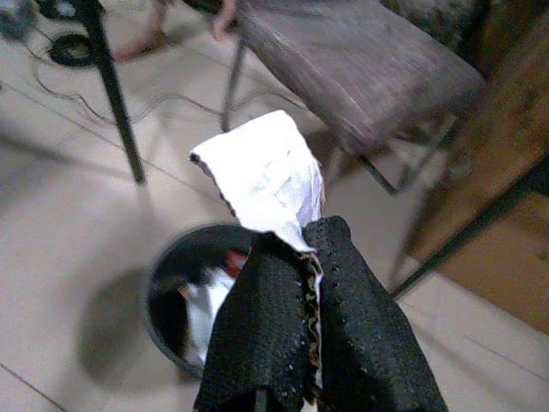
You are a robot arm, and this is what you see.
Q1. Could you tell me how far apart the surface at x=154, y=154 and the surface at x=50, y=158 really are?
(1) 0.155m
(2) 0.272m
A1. 2

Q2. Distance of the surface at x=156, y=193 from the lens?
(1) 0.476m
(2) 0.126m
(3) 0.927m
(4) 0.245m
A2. 3

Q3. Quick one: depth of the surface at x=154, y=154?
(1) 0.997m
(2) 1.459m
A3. 1

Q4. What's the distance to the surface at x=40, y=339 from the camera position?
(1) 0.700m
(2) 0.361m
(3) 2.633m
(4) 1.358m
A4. 1

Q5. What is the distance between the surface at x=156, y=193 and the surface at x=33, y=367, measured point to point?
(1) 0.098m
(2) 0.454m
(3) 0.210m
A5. 2

